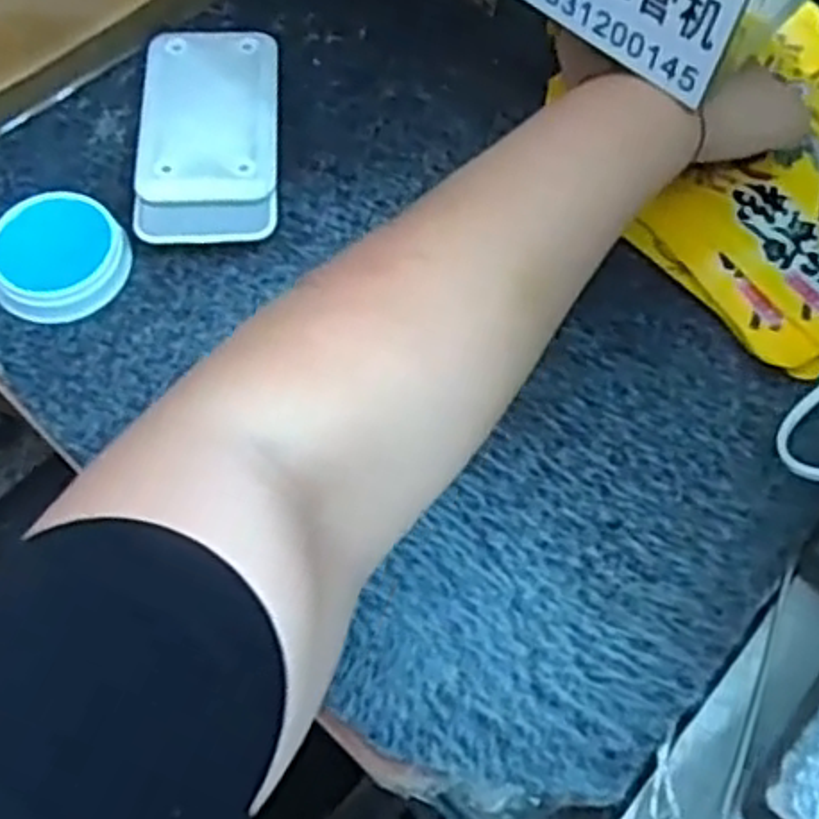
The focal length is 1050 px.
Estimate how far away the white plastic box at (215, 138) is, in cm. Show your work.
Opposite edges: (204, 32), (204, 244)
True size: about 10.5 cm
Apparent size = 244 - 32 = 212 px
Distance from the camera = focal length * true size / apparent size = 1050 * 10.5 / 212 = 52.0 cm
